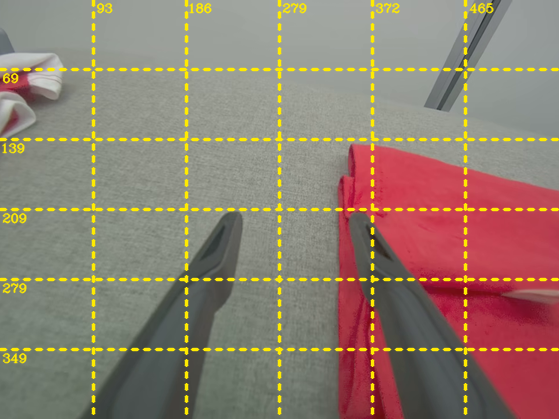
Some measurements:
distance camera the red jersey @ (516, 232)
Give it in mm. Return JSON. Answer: {"result_mm": 151}
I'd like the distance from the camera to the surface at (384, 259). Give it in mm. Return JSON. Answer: {"result_mm": 80}
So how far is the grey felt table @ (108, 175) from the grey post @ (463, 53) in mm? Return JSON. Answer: {"result_mm": 617}
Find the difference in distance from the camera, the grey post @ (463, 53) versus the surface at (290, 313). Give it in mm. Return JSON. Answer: {"result_mm": 373}
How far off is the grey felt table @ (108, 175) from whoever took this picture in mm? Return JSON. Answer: {"result_mm": 167}
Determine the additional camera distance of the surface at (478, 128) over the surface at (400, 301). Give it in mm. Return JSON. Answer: {"result_mm": 191}
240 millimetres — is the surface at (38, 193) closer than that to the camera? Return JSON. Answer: {"result": true}
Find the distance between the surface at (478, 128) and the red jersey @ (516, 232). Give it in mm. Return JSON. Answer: {"result_mm": 155}
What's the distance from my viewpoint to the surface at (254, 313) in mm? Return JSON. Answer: {"result_mm": 119}
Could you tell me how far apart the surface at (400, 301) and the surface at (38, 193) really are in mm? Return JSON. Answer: {"result_mm": 180}
